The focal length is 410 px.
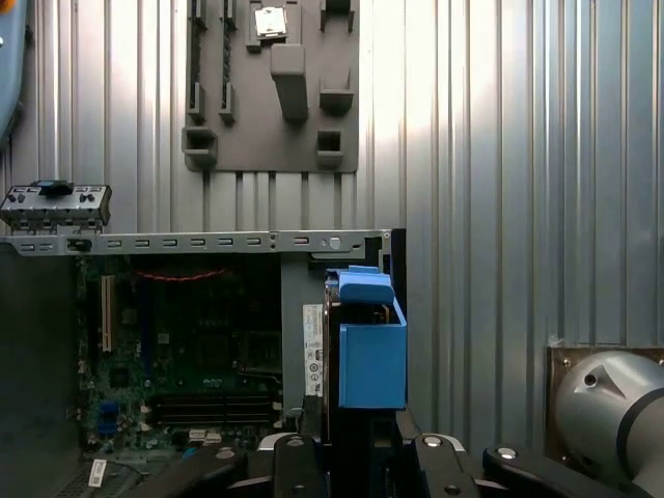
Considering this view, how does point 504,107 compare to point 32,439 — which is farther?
point 504,107

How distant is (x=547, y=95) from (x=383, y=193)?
240 mm

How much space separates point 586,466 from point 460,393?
16.5 cm

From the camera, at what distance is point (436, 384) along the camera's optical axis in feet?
1.65

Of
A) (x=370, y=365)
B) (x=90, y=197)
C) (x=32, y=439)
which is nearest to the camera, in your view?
(x=370, y=365)

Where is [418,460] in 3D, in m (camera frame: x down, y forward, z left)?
(0.052, 0.102, -0.022)

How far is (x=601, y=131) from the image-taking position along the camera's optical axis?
509 millimetres

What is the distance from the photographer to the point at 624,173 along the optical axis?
51.0cm

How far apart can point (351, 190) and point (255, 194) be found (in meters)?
0.12

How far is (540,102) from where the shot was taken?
50.7cm

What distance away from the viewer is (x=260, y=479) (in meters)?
0.10

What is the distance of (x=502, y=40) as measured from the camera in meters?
0.51

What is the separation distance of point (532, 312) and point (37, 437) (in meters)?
0.57

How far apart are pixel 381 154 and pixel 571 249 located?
0.27m

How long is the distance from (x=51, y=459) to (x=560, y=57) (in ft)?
2.46

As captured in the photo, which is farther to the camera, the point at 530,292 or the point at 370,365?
the point at 530,292

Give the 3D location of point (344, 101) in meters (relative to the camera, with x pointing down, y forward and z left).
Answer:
(-0.177, 0.473, -0.015)

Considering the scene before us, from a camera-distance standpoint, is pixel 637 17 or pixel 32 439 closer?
pixel 32 439

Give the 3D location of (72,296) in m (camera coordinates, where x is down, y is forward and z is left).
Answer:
(0.048, 0.468, 0.299)

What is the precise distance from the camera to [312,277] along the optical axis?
341mm

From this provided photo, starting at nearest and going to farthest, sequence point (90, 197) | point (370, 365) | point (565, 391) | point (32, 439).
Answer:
point (370, 365), point (90, 197), point (32, 439), point (565, 391)

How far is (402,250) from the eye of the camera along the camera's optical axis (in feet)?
1.09

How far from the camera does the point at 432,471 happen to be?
0.313ft
